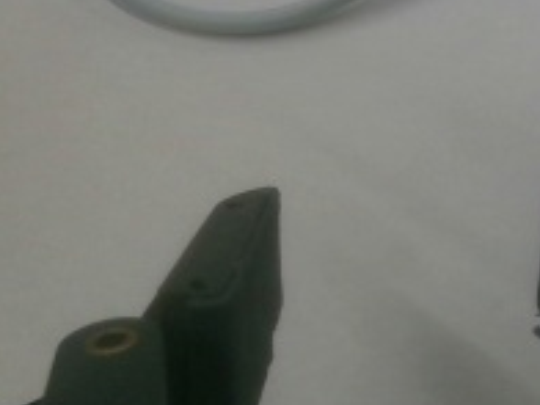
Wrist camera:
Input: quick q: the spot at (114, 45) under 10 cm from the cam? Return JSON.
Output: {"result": false}
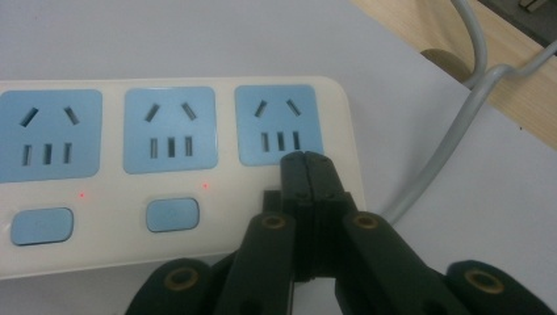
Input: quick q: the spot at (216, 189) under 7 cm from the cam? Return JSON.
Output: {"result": false}
